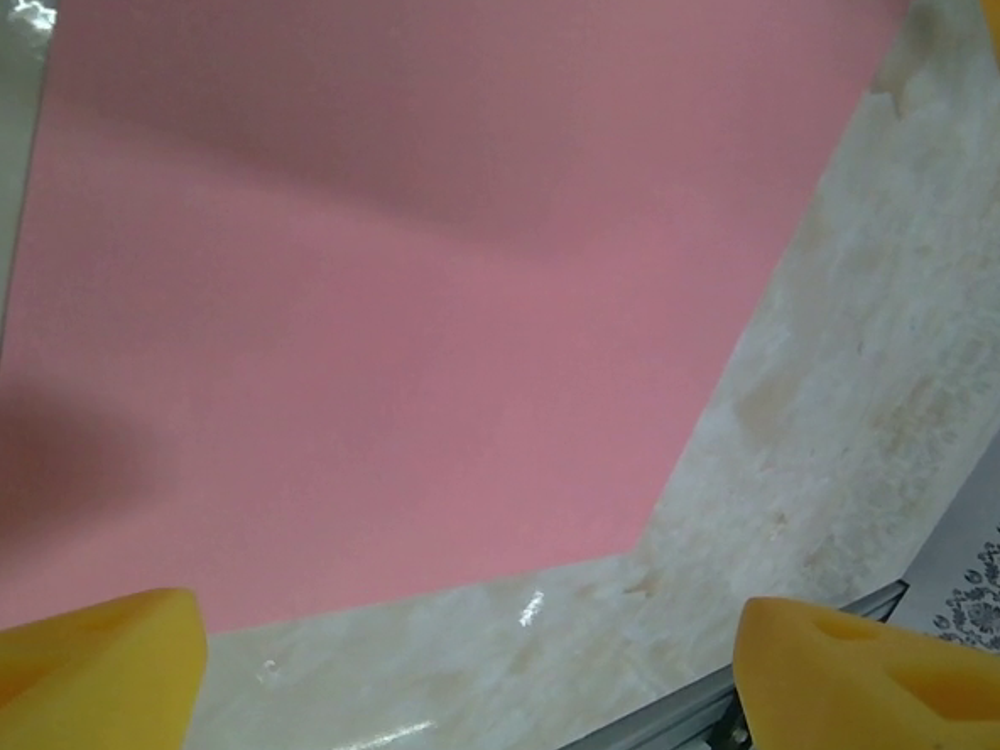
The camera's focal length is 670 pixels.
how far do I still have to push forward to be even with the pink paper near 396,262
46 mm
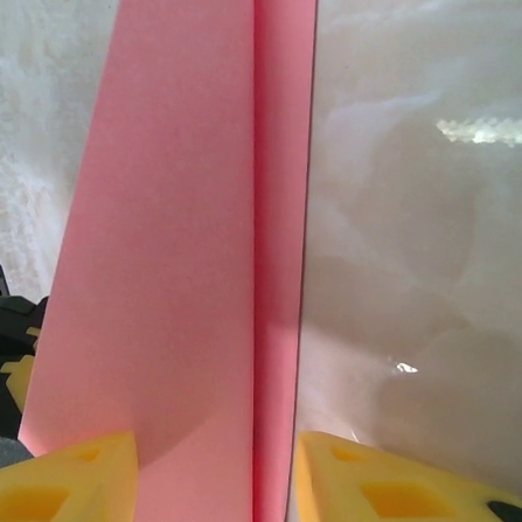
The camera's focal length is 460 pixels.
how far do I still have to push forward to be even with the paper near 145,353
10 mm
